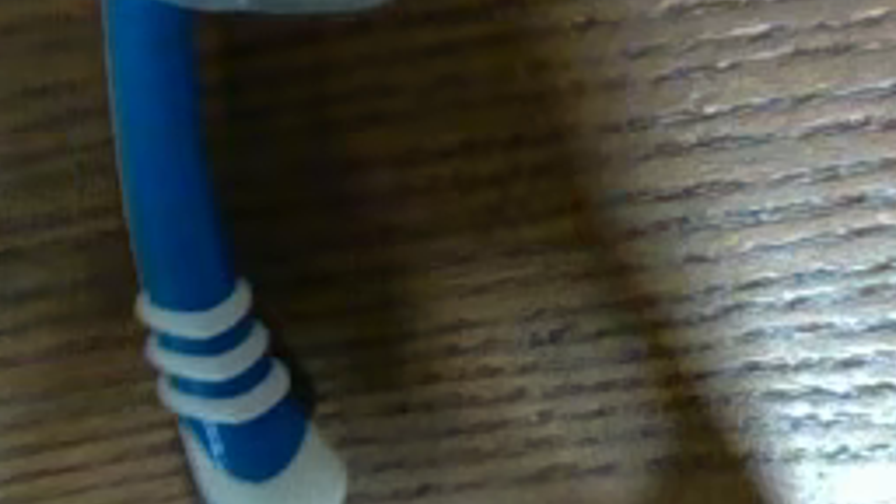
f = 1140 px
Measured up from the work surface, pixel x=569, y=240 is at 0.0 centimetres.
